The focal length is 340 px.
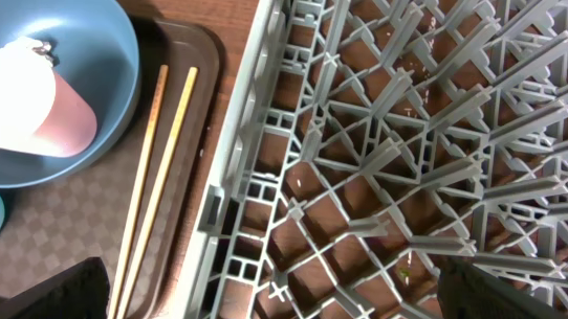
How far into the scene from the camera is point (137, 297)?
281mm

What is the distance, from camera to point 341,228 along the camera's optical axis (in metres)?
0.301

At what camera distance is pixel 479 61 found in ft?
1.062

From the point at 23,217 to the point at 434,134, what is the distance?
0.381 m

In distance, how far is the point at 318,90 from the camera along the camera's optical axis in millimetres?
282

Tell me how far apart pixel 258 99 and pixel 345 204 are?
121mm

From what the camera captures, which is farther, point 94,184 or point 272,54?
point 94,184

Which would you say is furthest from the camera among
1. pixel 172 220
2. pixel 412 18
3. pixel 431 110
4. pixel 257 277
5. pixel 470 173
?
pixel 431 110

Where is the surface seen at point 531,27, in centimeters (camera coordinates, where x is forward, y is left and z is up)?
(34.2, -24.1, 12.8)

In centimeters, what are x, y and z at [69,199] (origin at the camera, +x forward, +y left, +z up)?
(30.4, 19.9, -3.7)

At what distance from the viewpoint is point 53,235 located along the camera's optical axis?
296 millimetres

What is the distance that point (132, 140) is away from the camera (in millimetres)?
317

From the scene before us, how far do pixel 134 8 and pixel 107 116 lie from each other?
0.125 metres

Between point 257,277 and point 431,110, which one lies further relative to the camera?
point 431,110

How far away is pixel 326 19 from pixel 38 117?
0.265 m

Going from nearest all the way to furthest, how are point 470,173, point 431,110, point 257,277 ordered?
point 470,173 < point 257,277 < point 431,110

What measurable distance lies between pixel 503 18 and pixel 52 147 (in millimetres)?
418

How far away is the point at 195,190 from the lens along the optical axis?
1.006 ft

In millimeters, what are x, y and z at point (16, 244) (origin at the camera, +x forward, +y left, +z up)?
(294, 244, -78)

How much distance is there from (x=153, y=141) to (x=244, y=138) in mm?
112

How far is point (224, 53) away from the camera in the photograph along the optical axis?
34.0 centimetres

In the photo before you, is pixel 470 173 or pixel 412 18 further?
pixel 412 18

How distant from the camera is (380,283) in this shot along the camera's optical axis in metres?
0.287
